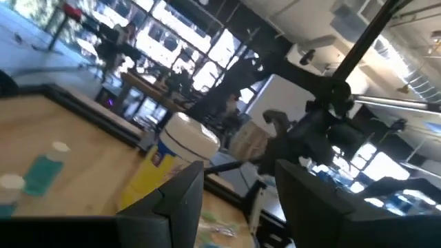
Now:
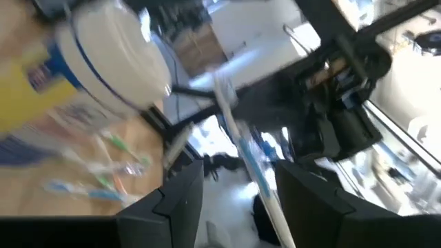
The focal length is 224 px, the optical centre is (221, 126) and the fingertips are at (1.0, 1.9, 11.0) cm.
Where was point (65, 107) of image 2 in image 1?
[171, 170]
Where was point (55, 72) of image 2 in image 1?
[163, 153]
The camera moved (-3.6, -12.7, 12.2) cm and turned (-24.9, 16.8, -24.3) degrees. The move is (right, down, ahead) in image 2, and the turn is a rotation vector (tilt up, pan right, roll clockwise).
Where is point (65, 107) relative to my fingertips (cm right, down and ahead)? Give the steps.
Match in image 1: (171, 170)
Lens distortion: small
With the camera's turn undone = (171, 170) rotated by (24.9, -16.8, 24.3) degrees = (99, 28)
Parallax in y = 28 − 107 = -79 px
Pixels from centre = 28 − 126 = -98 px
Depth = (focal length × move down − pixels from centre × move ahead) ÷ parallax = (224 × (-12.7) − (-98) × 12.2) ÷ (-79) = (-2844.8 − (-1195.6)) ÷ (-79) = -1649.2 ÷ (-79) = 20.9 cm
Right of the camera ≈ -14.8 cm
Down from the camera ≈ -1.7 cm
Offset = (right, down, depth) − fingertips = (-14.8, -1.7, 20.9) − (1.0, 1.9, 11.0) = (-15.8, -3.6, 9.9) cm
Between the fingers? no
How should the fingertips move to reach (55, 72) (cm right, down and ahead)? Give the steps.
Match in image 1: (163, 153)
Lens distortion: small
With the camera's turn undone = (163, 153) rotated by (24.9, -16.8, 24.3) degrees = (94, 3)
Parallax in y = 3 − 72 = -69 px
Pixels from centre = 3 − 126 = -123 px
Depth = (focal length × move down − pixels from centre × move ahead) ÷ parallax = (224 × (-12.7) − (-123) × 12.2) ÷ (-69) = (-2844.8 − (-1500.6)) ÷ (-69) = -1344.2 ÷ (-69) = 19.5 cm
Right of the camera ≈ -14.7 cm
Down from the camera ≈ -4.7 cm
Offset = (right, down, depth) − fingertips = (-14.7, -4.7, 19.5) − (1.0, 1.9, 11.0) = (-15.7, -6.6, 8.5) cm
Between the fingers? no
